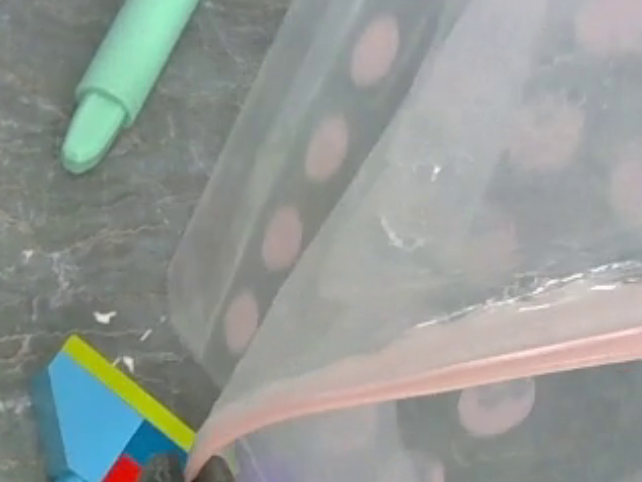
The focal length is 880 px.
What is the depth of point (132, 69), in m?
0.42
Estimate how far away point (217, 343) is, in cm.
44.4
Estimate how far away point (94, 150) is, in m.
0.42
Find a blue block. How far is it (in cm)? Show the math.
Location: (88, 420)
Opposite edges: (44, 458), (104, 385)
Apparent size = sqrt((104 - 44)**2 + (458 - 385)**2) = 94 px
Real size ~ 4.3 cm
Distance = focal length * real size / apparent size = 880 * 4.3 / 94 = 40.3 cm
